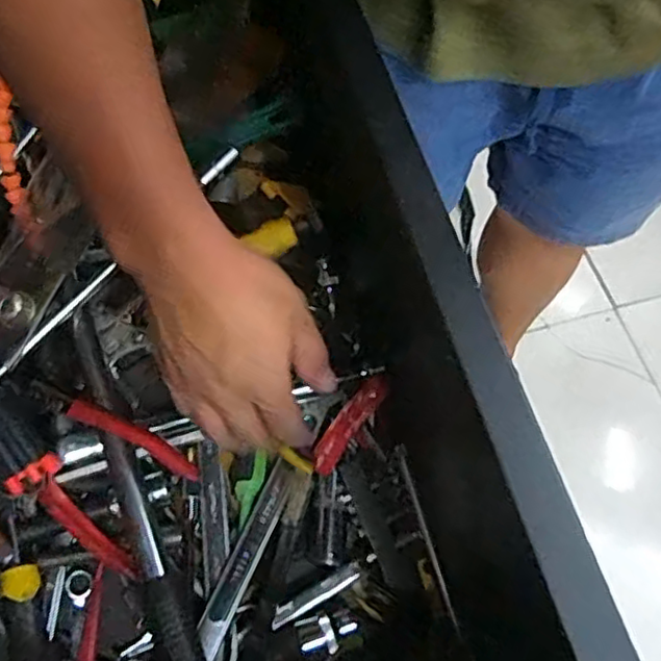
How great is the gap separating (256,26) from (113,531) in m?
0.382

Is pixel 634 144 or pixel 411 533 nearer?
pixel 411 533

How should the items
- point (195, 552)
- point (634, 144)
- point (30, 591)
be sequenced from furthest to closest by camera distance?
point (634, 144) → point (195, 552) → point (30, 591)

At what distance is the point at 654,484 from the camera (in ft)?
3.911

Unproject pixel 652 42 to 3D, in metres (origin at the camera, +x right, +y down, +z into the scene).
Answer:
(0.213, -0.193, 0.458)

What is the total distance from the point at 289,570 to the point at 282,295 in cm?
20.1

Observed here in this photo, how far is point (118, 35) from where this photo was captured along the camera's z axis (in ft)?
0.983

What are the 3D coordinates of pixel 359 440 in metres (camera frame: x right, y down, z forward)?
(0.019, 0.078, 0.482)

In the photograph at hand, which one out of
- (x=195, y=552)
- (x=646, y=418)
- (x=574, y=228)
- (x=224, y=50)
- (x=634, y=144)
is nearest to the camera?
(x=195, y=552)

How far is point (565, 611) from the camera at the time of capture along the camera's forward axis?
0.898 feet

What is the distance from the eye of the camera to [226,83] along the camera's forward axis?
1.678 feet

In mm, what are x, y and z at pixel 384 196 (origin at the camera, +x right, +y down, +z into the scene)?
(41, -105, 521)

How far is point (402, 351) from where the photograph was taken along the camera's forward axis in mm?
504

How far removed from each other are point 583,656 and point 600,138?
41.5 cm

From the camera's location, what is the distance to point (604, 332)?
4.034ft

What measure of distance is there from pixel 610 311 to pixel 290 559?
945 mm

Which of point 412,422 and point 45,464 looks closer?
point 45,464

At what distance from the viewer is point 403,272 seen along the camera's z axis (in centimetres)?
51.6

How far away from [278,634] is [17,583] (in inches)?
6.56

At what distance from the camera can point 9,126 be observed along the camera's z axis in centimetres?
47.7

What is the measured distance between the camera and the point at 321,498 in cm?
47.0

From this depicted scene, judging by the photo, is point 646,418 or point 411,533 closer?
point 411,533

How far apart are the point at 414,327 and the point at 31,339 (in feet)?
0.896
